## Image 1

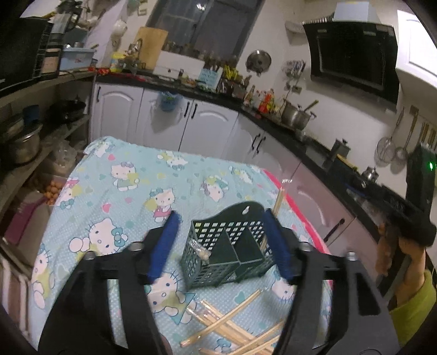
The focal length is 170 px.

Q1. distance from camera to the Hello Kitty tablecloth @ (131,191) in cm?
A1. Looks like 39.6 cm.

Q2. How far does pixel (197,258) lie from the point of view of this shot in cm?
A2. Estimated at 21.1 cm.

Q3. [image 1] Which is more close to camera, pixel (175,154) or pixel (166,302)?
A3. The closer one is pixel (166,302).

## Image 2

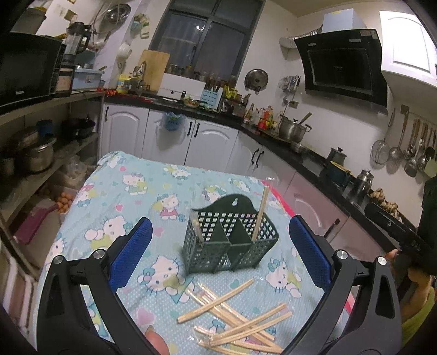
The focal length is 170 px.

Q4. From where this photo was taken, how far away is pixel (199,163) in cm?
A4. 159.0 cm from the camera.

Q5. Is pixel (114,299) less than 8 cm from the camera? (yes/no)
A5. yes

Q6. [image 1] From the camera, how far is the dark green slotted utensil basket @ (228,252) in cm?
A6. About 25.2 cm.

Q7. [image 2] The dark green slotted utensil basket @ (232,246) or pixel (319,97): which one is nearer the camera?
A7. Looks like the dark green slotted utensil basket @ (232,246).

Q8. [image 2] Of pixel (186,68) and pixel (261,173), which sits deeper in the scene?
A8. Pixel (186,68) is the more distant one.

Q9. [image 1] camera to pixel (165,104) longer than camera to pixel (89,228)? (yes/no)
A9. yes

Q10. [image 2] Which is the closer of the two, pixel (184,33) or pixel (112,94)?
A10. Looks like pixel (112,94).

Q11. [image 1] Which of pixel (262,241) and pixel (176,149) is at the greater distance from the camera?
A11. Pixel (176,149), I'd say.

